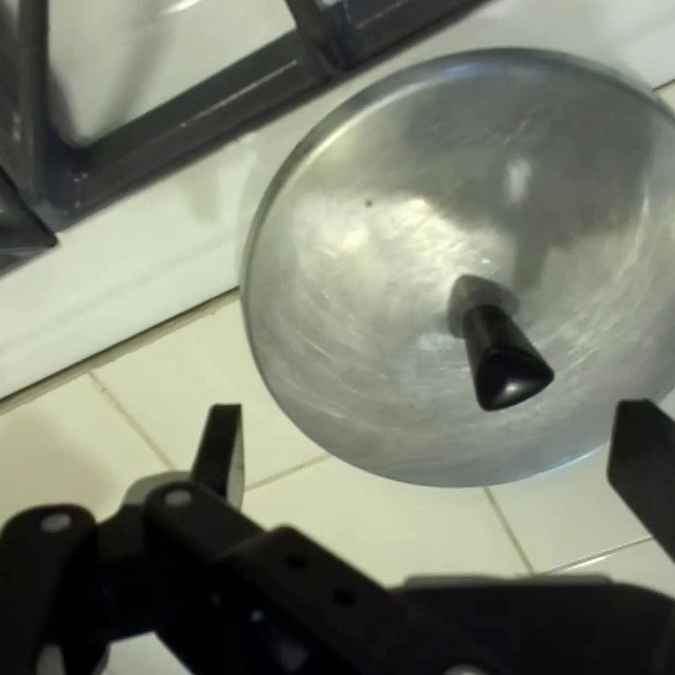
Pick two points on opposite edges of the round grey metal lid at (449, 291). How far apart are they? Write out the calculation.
Physical span ≈ 14.8 cm
Edge pixels: (291, 417), (672, 115)
Span in pixels = √((672 − 291)² + (417 − 115)²) = 486 px
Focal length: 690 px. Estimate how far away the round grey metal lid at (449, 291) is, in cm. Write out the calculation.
Depth = focal length × physical span / span in pixels = 690 × 14.8 / 486 = 21.0 cm
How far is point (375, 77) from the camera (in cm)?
21.3
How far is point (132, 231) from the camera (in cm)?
24.4
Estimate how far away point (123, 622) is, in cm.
11.5
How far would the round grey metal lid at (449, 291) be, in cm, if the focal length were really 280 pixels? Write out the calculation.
Depth = focal length × physical span / span in pixels = 280 × 14.8 / 486 = 8.5 cm
